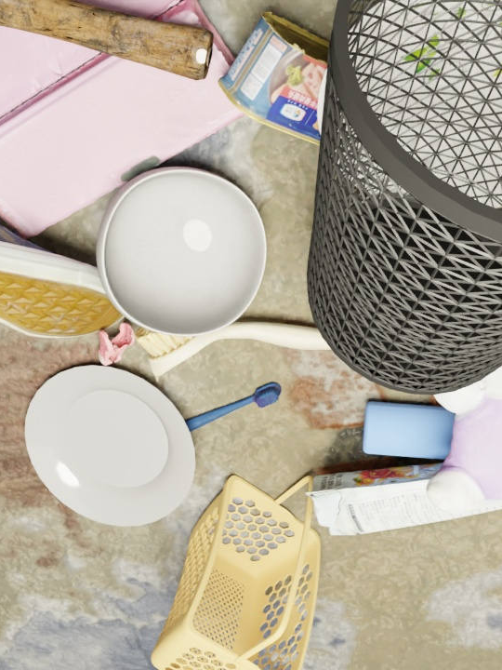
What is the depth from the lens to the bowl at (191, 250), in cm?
68.4
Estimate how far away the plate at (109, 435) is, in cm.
82.5
